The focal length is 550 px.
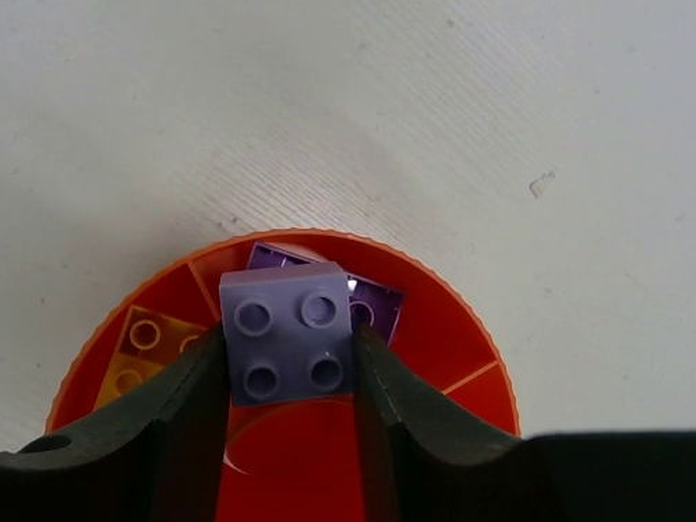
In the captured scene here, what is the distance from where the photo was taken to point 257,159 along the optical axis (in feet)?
0.82

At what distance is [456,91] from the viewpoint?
0.28 meters

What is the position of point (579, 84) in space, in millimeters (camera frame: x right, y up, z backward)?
(121, 92, -295)

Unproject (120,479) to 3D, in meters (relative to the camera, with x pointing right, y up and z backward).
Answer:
(-0.025, -0.024, -0.060)

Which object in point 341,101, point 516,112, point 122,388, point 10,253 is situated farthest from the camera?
point 516,112

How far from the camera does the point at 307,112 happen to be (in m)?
0.26

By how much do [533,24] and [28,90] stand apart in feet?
0.80

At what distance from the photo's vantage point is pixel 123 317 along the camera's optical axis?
156 mm

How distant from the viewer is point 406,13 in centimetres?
26.8

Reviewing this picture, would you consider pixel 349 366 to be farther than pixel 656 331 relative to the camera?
No

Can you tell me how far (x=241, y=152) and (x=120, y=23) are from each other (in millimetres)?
76

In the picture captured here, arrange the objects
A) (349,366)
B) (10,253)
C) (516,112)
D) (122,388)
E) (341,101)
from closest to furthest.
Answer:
1. (349,366)
2. (122,388)
3. (10,253)
4. (341,101)
5. (516,112)

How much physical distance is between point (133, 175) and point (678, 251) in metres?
0.29

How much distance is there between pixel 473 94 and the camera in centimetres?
27.9

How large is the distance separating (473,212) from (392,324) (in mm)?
119

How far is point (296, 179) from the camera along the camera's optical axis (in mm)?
257

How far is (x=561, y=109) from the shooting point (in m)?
0.29

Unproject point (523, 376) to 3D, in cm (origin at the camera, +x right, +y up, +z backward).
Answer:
(9.1, -6.0, -29.2)

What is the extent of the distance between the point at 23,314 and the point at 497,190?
23.0cm

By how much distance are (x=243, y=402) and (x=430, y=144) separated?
18.0cm

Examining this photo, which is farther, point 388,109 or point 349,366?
point 388,109

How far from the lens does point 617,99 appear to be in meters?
0.30

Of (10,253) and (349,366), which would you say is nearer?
(349,366)
